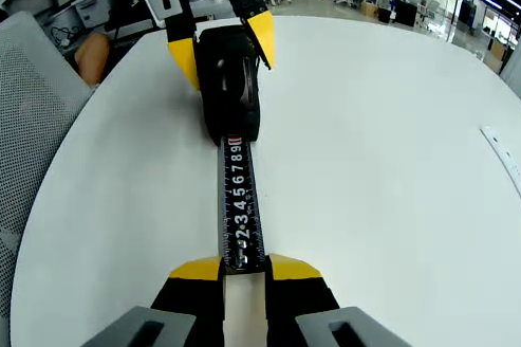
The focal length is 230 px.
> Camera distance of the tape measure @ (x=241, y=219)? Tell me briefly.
From where the picture was taken, the tape measure @ (x=241, y=219) is about 12.5 centimeters away.
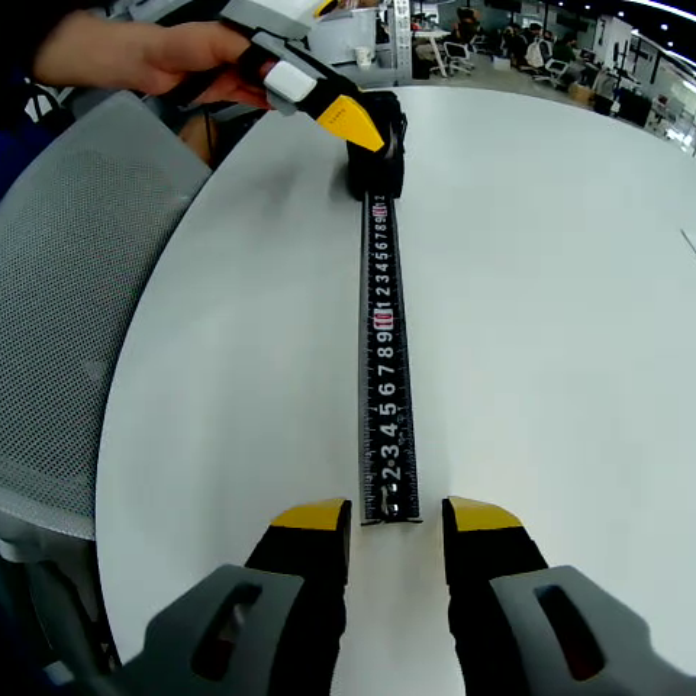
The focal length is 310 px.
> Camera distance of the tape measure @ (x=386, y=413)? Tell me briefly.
From where the picture was taken, the tape measure @ (x=386, y=413) is about 13.5 centimeters away.
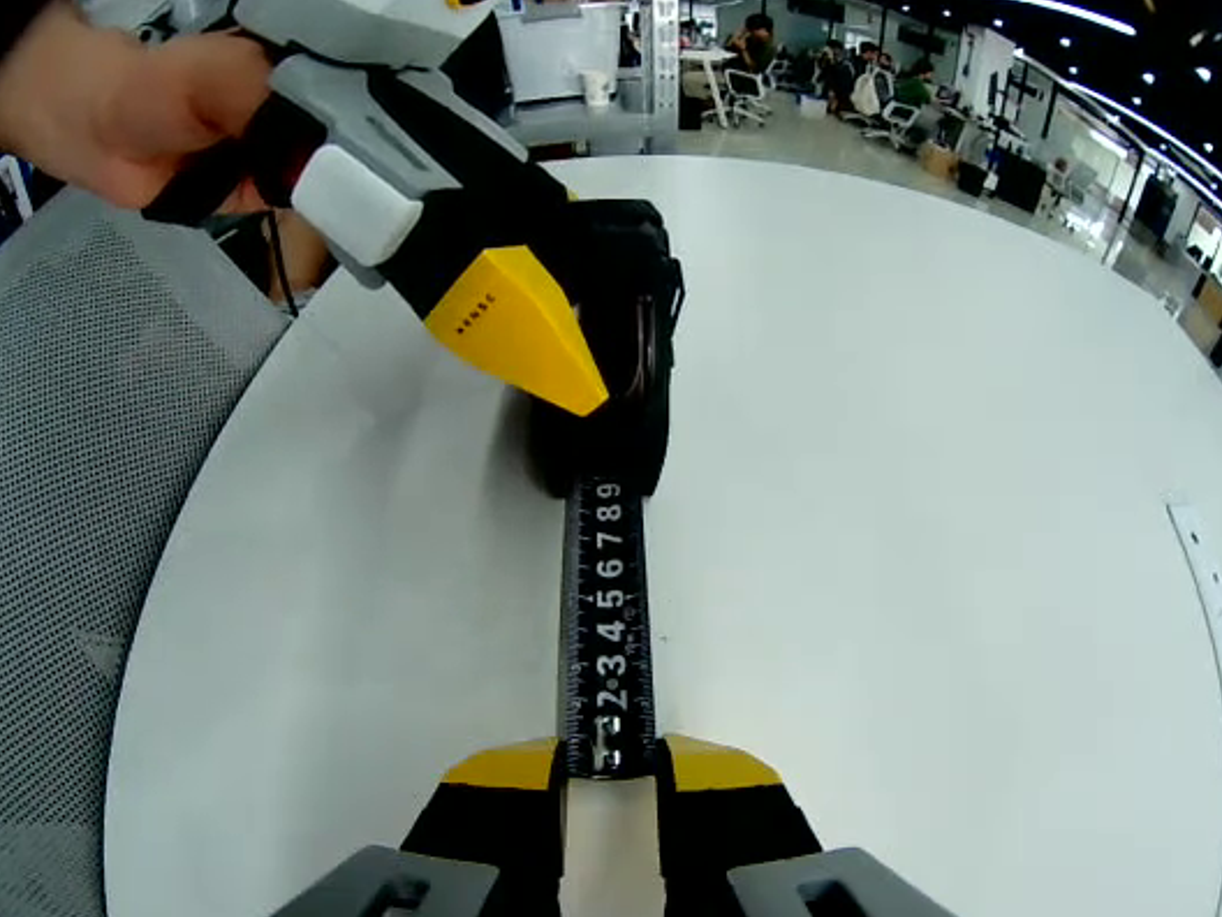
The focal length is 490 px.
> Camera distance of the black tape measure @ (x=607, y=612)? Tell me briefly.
From where the picture was taken, the black tape measure @ (x=607, y=612) is about 12.9 centimeters away.
